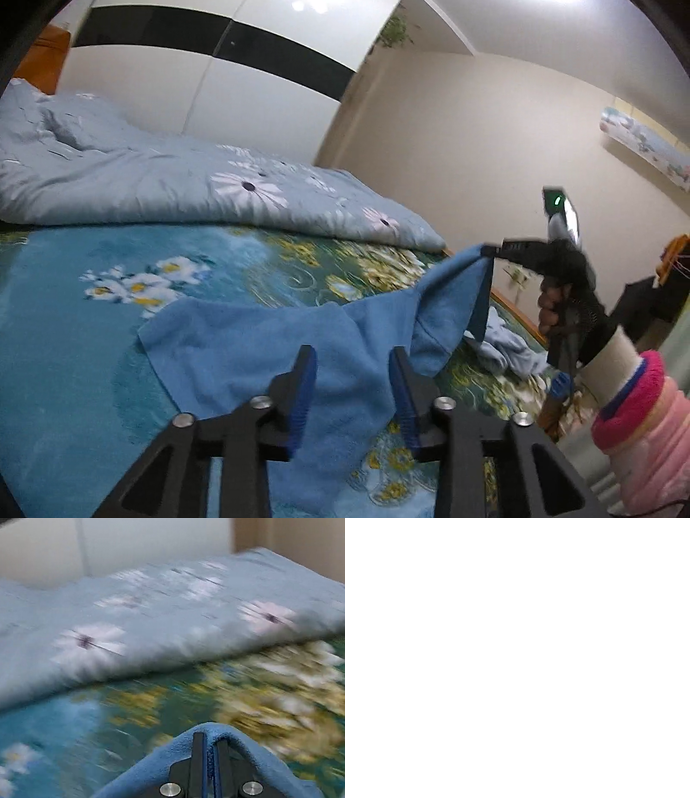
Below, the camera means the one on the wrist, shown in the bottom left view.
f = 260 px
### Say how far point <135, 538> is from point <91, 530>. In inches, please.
They're about 11.6 in apart.

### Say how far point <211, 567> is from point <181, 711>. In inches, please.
They're about 33.8 in apart.

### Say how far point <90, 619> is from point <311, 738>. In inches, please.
They're about 25.8 in apart.

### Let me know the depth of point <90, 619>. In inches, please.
Roughly 29.1 in from the viewpoint.

